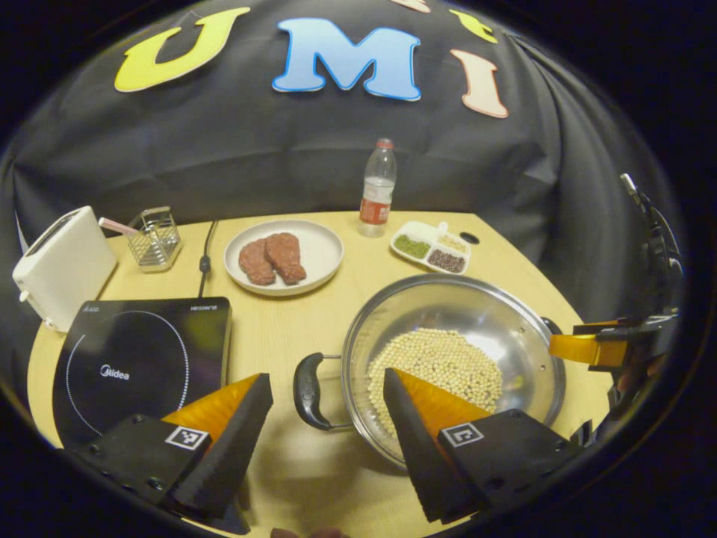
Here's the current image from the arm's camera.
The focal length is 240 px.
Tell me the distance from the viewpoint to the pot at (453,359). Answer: Approximately 25.6 centimeters
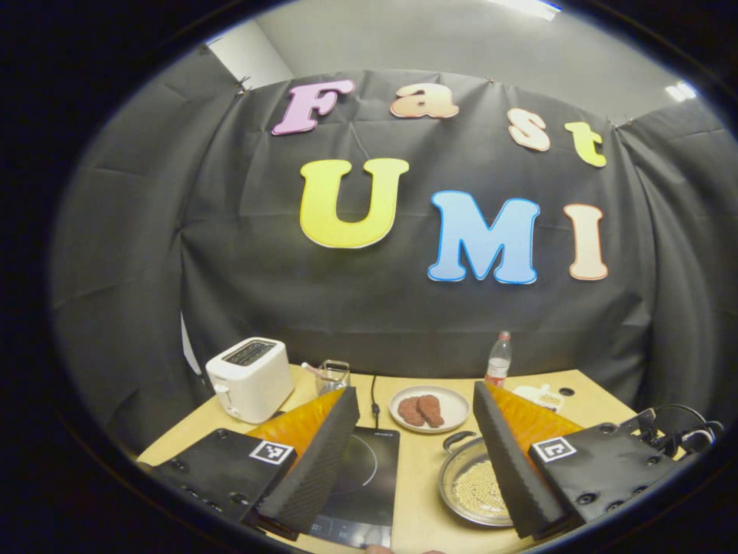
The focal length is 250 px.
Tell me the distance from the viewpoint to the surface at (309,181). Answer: Approximately 72.4 centimeters
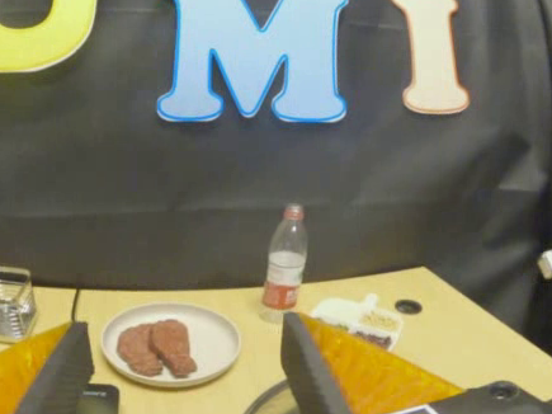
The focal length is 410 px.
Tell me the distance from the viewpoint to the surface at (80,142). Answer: Approximately 60.8 centimeters
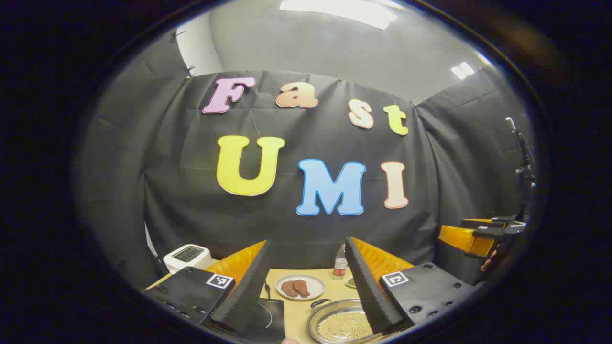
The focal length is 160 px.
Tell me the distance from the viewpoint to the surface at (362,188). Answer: Approximately 72.8 centimeters
